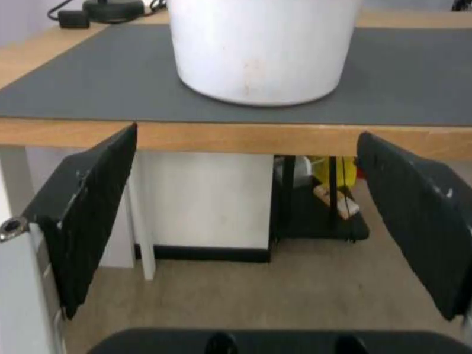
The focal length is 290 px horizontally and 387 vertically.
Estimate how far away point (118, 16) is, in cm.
66.9
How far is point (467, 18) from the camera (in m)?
0.748
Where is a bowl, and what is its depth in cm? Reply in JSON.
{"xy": [266, 34], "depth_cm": 25.5}
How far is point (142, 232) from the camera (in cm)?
110.6
